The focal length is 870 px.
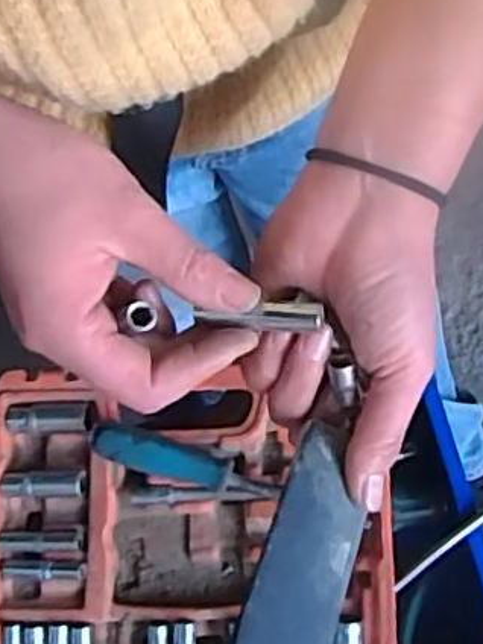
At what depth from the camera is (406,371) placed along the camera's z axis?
331 mm

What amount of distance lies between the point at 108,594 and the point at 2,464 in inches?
4.03

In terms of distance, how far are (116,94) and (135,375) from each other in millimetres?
105

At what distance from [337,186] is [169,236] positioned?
6.7 cm

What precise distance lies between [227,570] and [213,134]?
0.860 feet

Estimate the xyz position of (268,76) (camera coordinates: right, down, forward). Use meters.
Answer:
(0.013, -0.121, 0.425)

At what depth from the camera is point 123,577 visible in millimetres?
538

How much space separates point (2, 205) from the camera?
318mm

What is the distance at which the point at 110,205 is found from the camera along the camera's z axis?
12.67 inches

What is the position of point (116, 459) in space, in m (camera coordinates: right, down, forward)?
(-0.072, 0.079, 0.520)

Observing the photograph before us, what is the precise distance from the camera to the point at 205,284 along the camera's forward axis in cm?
32.5

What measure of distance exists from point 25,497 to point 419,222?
1.086ft

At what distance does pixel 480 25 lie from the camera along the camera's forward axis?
0.32 meters

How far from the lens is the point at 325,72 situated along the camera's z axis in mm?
432

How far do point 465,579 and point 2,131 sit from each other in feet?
1.35

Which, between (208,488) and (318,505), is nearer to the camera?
(318,505)

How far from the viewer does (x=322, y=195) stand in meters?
0.33

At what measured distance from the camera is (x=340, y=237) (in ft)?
1.09

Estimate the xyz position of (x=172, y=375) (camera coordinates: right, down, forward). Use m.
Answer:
(-0.025, 0.019, 0.324)
